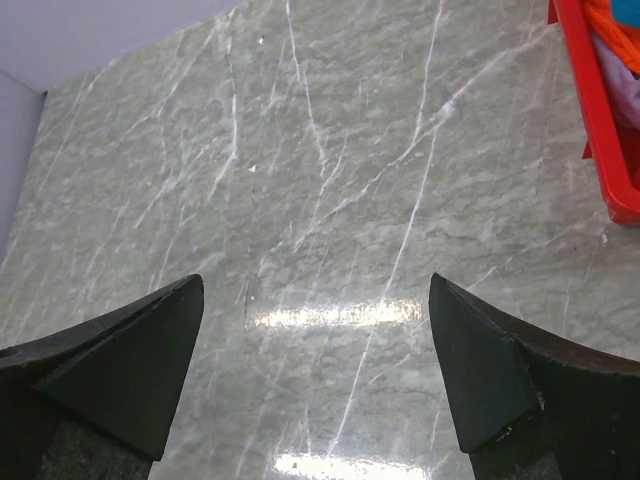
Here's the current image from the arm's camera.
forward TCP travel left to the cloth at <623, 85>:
0.19 m
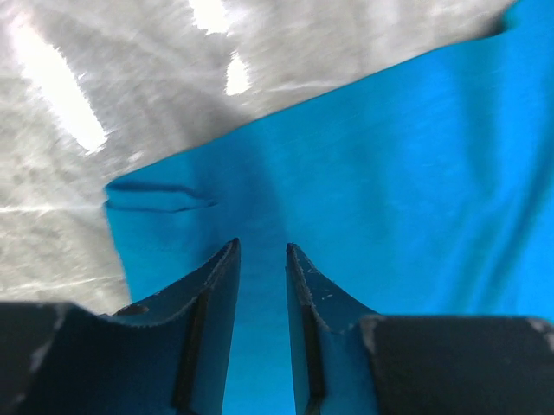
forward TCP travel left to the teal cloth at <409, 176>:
0.04 m
